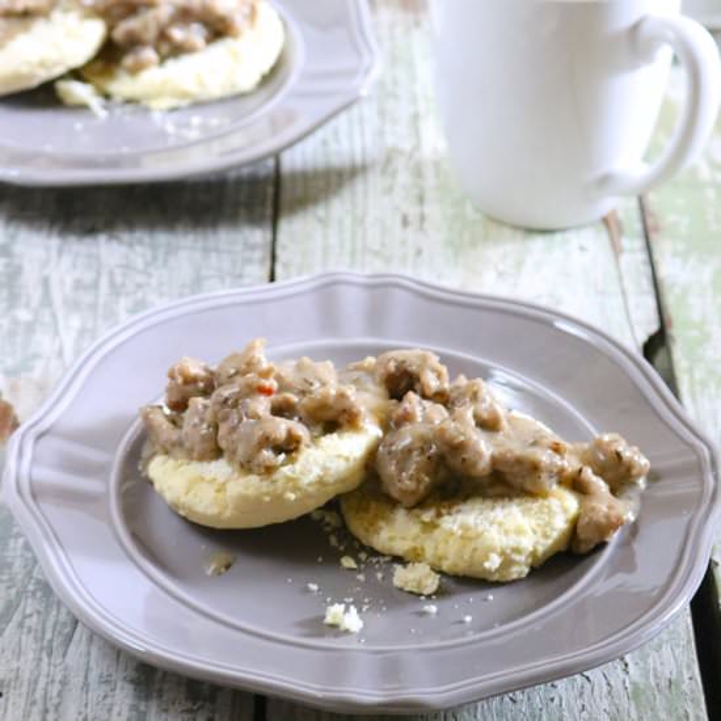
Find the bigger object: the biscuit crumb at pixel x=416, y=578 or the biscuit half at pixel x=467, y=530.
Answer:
The biscuit half
